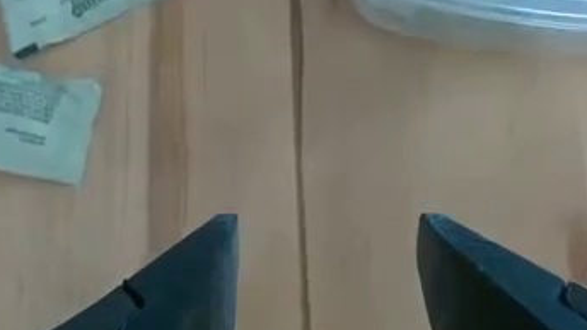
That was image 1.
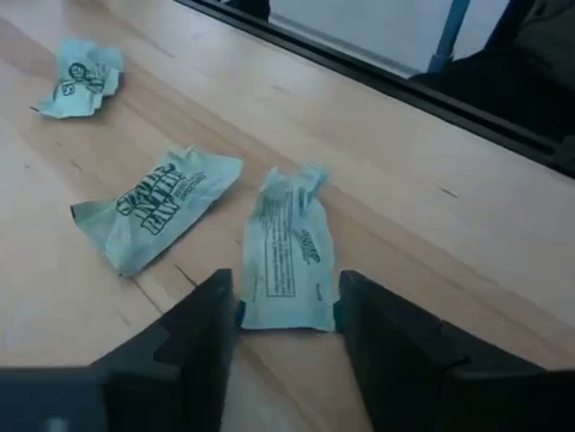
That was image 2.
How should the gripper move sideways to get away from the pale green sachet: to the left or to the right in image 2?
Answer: Right
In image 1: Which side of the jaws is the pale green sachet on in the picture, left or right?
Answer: Left
